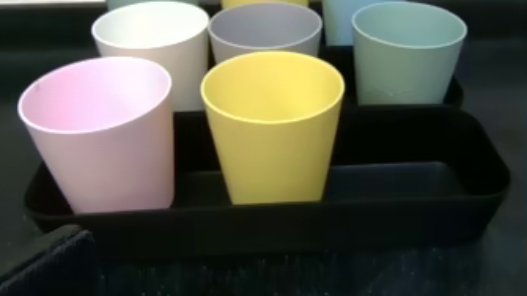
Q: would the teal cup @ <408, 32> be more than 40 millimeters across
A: Yep.
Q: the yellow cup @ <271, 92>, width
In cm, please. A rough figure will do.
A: I'd estimate 6 centimeters.
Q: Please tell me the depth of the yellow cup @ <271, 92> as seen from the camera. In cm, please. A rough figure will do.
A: About 31 centimeters from the camera.
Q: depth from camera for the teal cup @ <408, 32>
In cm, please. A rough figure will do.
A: 36 centimeters.
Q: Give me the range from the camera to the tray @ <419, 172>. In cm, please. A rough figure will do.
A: Looks like 34 centimeters.
